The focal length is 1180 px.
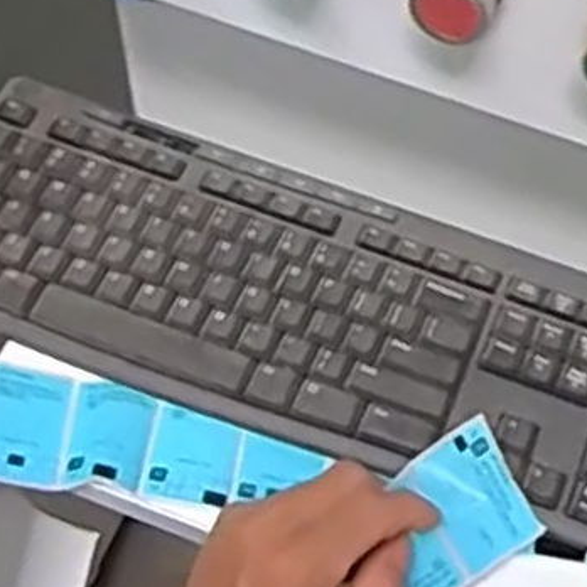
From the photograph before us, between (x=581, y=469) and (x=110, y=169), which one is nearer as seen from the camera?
(x=581, y=469)

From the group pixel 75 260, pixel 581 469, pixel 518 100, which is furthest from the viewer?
pixel 75 260

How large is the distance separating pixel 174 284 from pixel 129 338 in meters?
0.038

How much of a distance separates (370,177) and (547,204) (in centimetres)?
11.6

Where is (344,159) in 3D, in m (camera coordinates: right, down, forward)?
(0.032, -0.083, 0.732)

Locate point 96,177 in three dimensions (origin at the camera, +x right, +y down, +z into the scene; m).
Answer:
(-0.104, -0.061, 0.634)

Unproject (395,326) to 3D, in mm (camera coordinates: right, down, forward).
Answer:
(51, 16, 584)

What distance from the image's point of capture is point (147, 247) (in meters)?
0.610

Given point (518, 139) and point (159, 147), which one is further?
point (518, 139)

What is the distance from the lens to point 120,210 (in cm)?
62.2

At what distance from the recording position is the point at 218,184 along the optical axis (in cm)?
63.1

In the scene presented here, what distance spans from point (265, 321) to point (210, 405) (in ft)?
0.170

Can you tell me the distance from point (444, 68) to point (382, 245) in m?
0.164

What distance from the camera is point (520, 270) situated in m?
0.604

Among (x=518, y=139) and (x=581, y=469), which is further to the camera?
(x=518, y=139)

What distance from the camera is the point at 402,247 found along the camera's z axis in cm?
61.0

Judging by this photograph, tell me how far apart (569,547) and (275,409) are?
152 millimetres

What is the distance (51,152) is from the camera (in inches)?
25.25

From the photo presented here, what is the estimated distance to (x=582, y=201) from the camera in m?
0.743

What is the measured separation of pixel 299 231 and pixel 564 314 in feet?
0.467

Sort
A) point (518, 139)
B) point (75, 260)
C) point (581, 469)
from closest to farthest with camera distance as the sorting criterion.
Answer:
point (581, 469), point (75, 260), point (518, 139)

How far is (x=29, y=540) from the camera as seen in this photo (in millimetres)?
683

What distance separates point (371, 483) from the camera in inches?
19.76
